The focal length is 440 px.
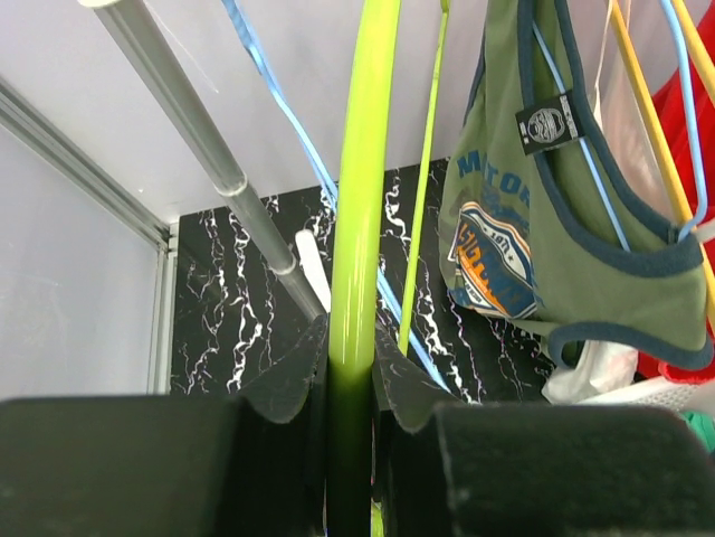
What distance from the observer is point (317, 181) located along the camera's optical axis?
75.1cm

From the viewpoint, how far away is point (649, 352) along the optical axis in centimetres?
27.5

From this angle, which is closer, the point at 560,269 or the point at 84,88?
the point at 560,269

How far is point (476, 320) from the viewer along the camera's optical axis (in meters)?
0.607

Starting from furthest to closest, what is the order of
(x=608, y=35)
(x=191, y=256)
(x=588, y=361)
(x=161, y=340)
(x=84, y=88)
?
(x=191, y=256) → (x=161, y=340) → (x=84, y=88) → (x=588, y=361) → (x=608, y=35)

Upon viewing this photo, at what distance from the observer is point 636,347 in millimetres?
289

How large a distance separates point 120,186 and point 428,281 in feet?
1.656

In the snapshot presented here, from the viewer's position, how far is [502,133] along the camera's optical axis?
0.392 m

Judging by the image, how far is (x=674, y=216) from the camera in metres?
0.256

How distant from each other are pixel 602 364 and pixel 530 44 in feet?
0.977

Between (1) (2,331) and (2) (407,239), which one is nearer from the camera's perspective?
(1) (2,331)

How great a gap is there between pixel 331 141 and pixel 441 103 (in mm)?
173

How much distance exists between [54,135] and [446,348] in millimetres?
591

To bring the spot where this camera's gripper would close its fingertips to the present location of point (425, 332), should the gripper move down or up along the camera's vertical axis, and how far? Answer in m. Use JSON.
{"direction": "down", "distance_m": 0.065}

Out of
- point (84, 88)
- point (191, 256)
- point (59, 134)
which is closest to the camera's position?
point (84, 88)

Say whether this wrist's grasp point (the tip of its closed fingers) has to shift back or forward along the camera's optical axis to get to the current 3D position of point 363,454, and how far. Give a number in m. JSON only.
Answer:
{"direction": "back", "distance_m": 0.051}

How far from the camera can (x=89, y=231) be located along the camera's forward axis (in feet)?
2.068

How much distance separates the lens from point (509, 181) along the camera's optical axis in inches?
17.42

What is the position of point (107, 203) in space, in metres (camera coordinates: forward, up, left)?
(0.669, 0.108, 0.389)

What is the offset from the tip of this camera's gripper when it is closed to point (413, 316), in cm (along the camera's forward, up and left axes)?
(47.7, -4.3, -8.0)

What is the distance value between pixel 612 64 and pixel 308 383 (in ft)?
1.268

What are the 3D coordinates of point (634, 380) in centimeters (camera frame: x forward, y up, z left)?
(45.7, -11.5, -29.2)

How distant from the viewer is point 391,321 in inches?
24.68

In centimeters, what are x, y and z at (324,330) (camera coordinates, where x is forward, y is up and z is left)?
(13.1, -1.7, 1.0)

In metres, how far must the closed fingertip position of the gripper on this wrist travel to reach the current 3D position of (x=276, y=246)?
0.225

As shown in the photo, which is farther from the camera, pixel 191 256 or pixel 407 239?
pixel 191 256

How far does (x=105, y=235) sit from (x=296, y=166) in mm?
312
